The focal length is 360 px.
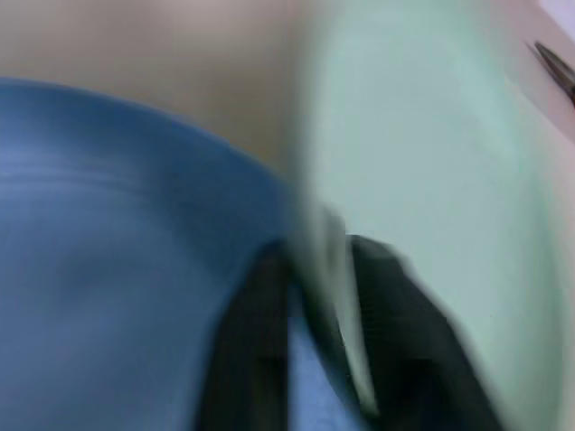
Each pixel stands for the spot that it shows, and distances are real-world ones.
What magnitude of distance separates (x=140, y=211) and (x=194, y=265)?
2.3 centimetres

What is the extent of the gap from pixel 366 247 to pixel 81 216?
3.13 inches

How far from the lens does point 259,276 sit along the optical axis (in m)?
0.075

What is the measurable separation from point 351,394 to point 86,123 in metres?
0.102

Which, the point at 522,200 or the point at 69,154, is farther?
the point at 522,200

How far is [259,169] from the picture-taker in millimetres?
122

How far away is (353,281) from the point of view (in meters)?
0.078

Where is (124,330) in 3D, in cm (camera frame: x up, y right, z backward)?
(-3.1, -4.4, -9.6)

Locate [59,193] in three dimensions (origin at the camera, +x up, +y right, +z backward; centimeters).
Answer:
(0.6, -6.4, -10.0)

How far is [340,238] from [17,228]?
0.285 feet

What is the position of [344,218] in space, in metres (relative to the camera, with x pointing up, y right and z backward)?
(-0.001, 0.018, -0.116)

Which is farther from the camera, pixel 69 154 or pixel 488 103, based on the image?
pixel 488 103

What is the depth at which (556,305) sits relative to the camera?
0.175m

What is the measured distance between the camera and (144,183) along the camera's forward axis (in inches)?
4.38

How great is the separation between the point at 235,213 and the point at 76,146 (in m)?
0.050

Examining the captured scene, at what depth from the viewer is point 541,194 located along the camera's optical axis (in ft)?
0.655

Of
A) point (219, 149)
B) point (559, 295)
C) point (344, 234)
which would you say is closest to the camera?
point (344, 234)

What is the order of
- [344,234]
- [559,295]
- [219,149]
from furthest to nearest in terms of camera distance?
[559,295], [219,149], [344,234]

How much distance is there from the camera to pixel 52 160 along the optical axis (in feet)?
0.328

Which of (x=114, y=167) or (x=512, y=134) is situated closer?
(x=114, y=167)

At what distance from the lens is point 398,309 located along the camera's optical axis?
0.226 ft

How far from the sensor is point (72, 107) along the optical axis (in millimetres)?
106
